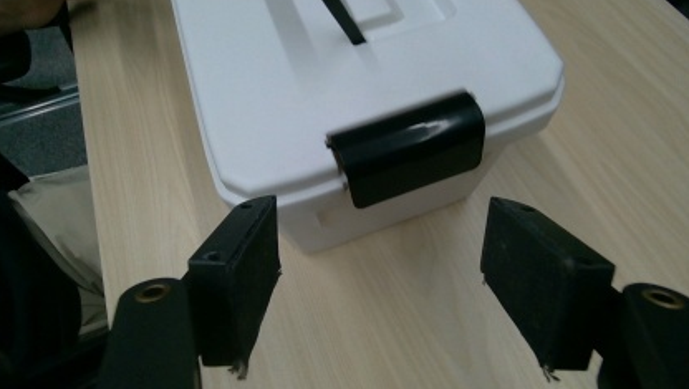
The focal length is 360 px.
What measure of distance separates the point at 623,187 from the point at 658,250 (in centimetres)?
5.4

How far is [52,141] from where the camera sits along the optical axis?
115.6 cm

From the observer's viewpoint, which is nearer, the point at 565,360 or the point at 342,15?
the point at 565,360

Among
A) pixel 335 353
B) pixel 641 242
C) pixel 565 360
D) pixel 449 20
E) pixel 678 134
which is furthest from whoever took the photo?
pixel 678 134

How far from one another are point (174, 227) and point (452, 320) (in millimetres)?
237

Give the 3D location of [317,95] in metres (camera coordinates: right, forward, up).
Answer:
(-0.013, 0.170, 0.047)

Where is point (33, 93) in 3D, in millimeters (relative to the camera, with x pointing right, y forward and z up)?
(-1036, 1197, 338)

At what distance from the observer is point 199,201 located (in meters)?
0.315

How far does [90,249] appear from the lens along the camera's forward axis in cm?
39.5

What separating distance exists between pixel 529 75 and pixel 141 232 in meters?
0.307

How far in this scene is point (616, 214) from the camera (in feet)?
0.948

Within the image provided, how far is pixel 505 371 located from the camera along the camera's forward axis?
9.80 inches

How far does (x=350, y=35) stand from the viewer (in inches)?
6.94

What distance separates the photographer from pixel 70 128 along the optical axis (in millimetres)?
1173

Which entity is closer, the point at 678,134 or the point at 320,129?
the point at 320,129

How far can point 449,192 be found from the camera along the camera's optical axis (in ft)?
0.879

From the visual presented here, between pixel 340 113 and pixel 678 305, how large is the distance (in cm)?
13.2

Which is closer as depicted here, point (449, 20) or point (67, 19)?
point (449, 20)

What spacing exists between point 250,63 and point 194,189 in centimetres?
17.5

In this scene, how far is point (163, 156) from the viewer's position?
336 millimetres

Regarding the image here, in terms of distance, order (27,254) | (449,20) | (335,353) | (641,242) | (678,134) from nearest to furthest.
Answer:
(449,20) → (335,353) → (641,242) → (678,134) → (27,254)

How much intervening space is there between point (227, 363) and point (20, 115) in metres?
1.573

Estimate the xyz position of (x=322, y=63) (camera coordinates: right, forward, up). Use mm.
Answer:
(-11, 178, 65)
